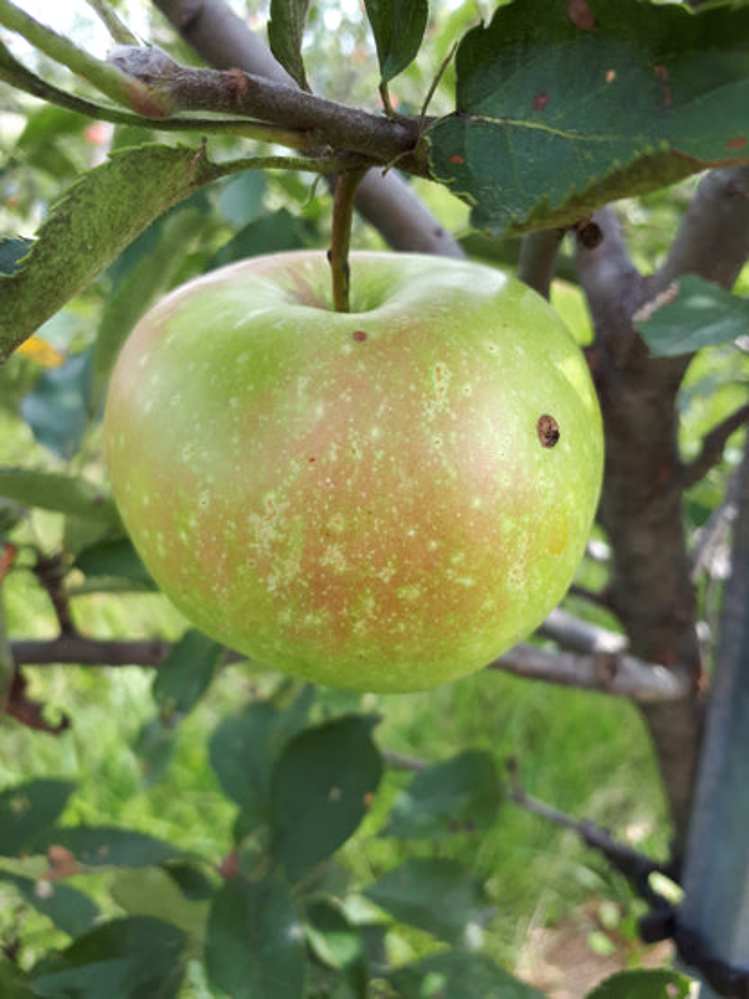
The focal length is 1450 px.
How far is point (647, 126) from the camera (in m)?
0.21
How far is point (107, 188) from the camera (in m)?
0.21
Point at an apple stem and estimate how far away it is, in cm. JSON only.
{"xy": [342, 236], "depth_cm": 25.3}
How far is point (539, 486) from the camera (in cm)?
24.4
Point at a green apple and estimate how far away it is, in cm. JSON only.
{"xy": [357, 465], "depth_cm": 23.7}
